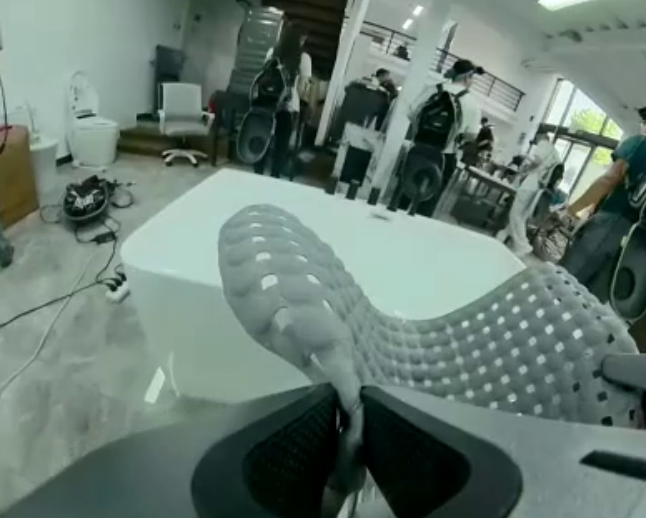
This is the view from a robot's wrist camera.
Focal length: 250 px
white bathtub position in the image ... [405, 260]
